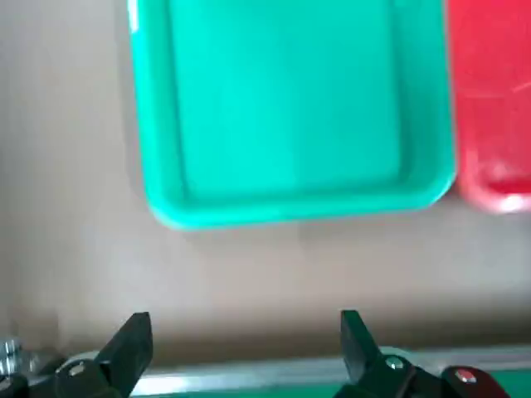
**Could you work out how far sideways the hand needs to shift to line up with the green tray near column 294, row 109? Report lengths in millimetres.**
right 34

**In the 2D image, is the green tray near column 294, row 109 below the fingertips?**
no

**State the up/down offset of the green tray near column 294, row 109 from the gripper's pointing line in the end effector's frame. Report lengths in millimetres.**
up 122

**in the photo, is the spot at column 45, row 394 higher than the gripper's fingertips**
no

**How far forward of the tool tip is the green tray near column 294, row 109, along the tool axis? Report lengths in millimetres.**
161

